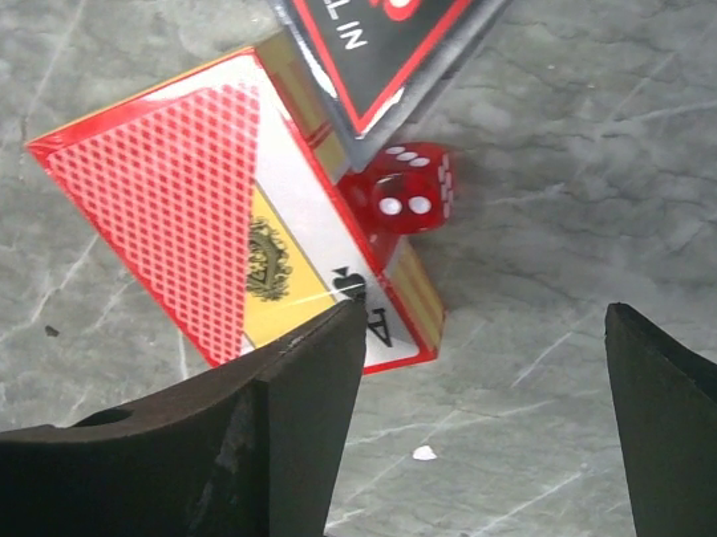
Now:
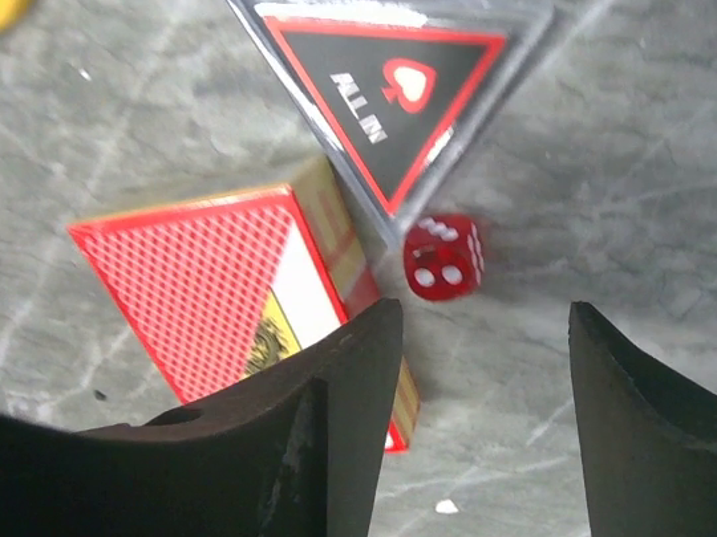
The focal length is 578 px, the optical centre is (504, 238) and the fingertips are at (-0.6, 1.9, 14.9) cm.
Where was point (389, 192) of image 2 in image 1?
[362, 109]
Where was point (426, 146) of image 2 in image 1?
[410, 60]
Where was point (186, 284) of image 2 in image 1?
[159, 191]
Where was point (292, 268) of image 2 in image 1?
[274, 152]
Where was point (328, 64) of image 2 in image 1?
out of view
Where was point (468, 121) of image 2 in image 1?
[463, 30]
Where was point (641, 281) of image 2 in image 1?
[641, 210]
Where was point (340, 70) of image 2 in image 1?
out of view
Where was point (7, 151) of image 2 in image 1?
out of view
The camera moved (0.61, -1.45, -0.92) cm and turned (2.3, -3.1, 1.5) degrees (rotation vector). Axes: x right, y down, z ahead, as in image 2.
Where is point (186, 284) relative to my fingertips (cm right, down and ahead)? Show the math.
Match in image 1: (159, 191)
Lens distortion: small
Without the rotation = (159, 191) rotated by (-2.3, 3.1, -1.5) degrees = (200, 224)
Disparity in y = 224 - 284 = -60 px
Pixels from centre = 224 - 238 = -14 px
Depth = (focal length * move down - pixels from centre * move ahead) / disparity = (578 * (-1.45) - (-14) * (-0.92)) / (-60) = (-838.1 - 12.88) / (-60) = -850.98 / (-60) = 14.2 cm
Right of the camera = (x - centre x) * depth / focal length = (186 - 504) * 14.2 / 578 = -7.8 cm
Down from the camera = (y - centre y) * depth / focal length = (284 - 238) * 14.2 / 578 = 1.1 cm
Offset = (right, down, depth) - fingertips = (-7.8, 1.1, 14.2) - (-0.6, 1.9, 14.9) = (-7.2, -0.8, -0.7) cm
Is that point where the fingertips would close? no
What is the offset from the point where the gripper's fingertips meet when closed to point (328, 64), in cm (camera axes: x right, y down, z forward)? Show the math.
Match in image 1: out of view, so can't triangulate
Depth by eye ~ 13.0 cm
Right of the camera = (x - centre x) * depth / focal length = (328 - 504) * 13.0 / 578 = -4.0 cm
Down from the camera = (y - centre y) * depth / focal length = (64 - 238) * 13.0 / 578 = -3.9 cm
Offset = (right, down, depth) - fingertips = (-4.0, -3.9, 13.0) - (-0.6, 1.9, 14.9) = (-3.4, -5.8, -1.9) cm
Is that point where the fingertips would close? no
